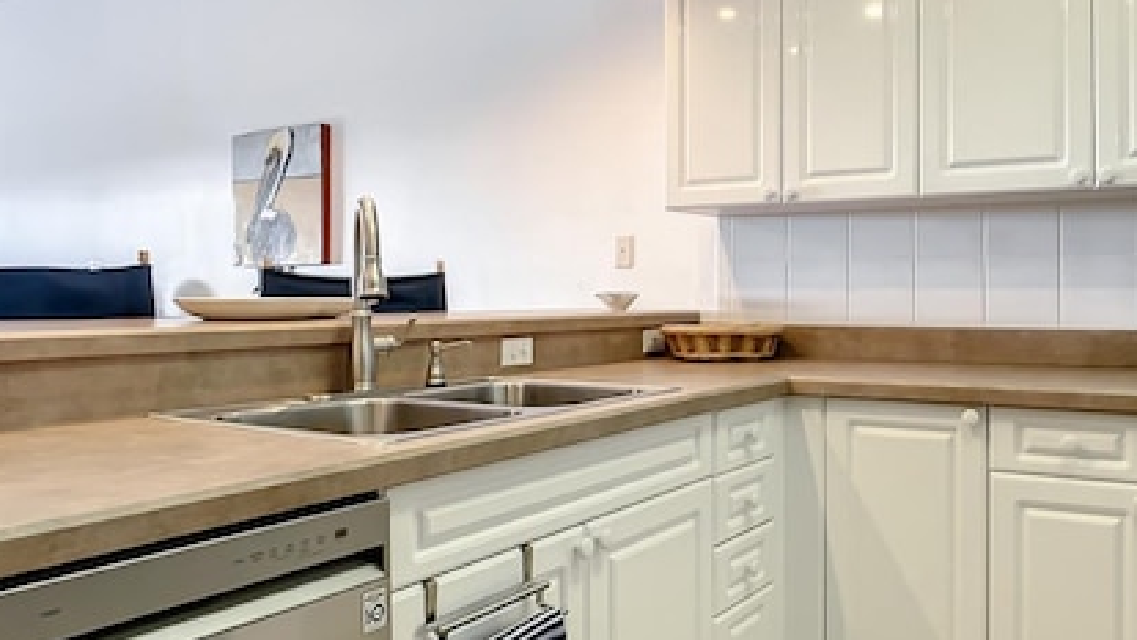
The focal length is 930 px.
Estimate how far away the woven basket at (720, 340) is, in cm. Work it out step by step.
Edge pixels: (664, 342), (781, 342)
True size ≈ 33.5 cm
Size in pixels = 781 − 664 = 117 px
Depth = focal length × true size / size in pixels = 930 × 33.5 / 117 = 266.3 cm
